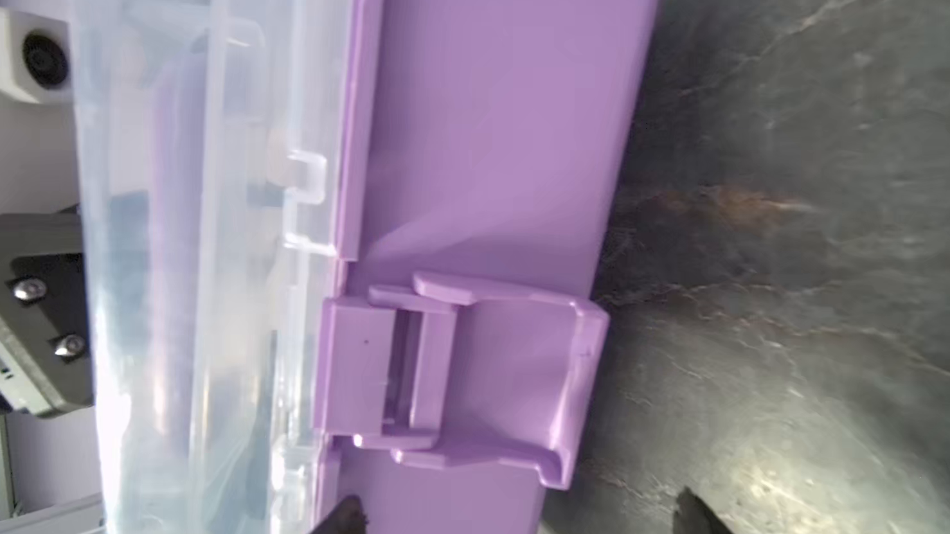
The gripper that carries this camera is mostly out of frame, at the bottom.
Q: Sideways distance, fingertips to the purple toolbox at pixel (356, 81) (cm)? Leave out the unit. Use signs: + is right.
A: -3.1
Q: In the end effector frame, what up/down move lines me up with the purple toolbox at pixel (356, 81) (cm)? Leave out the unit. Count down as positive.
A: -8.2
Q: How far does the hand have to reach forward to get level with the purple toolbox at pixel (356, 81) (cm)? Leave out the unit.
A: 2.7
